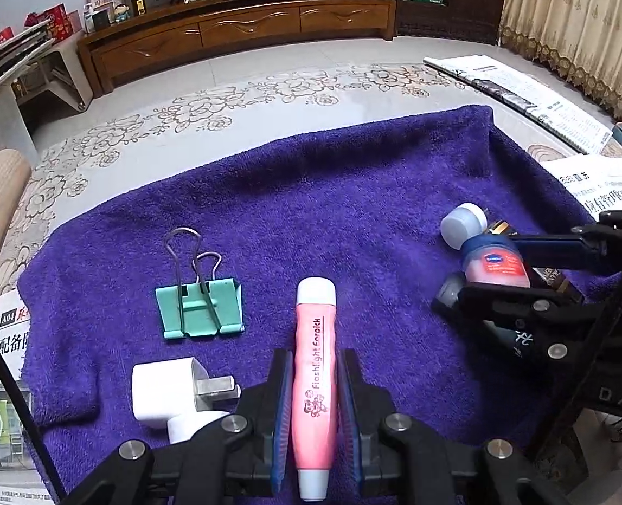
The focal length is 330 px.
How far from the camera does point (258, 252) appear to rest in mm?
190

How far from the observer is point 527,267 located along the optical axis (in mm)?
170

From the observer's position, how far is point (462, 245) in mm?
172

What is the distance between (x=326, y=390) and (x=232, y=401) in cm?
5.4

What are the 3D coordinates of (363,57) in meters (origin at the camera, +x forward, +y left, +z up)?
(1.547, -0.275, 1.044)

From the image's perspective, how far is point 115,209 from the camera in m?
0.177

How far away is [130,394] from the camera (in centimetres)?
13.6

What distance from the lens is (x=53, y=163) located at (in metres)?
0.292

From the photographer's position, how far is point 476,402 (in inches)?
5.23

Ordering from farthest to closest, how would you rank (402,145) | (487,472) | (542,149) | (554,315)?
(542,149)
(402,145)
(554,315)
(487,472)

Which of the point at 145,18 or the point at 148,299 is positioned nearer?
the point at 148,299

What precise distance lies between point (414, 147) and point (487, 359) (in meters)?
0.161

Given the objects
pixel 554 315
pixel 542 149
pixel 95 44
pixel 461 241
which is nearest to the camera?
pixel 554 315

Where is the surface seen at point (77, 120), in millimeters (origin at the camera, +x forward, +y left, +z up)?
(1326, 1211, 712)

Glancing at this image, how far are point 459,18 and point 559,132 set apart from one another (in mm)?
2359

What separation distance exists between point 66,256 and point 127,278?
1.69 inches

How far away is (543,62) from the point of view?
177.5 cm

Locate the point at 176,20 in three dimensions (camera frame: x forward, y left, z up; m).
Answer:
(1.354, 0.709, 1.248)

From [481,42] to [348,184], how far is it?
9.119 ft

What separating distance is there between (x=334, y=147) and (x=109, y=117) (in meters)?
1.549

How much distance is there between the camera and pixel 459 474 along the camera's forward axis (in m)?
0.057

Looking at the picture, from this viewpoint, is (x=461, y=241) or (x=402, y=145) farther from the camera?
(x=402, y=145)

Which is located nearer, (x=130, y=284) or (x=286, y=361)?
(x=286, y=361)
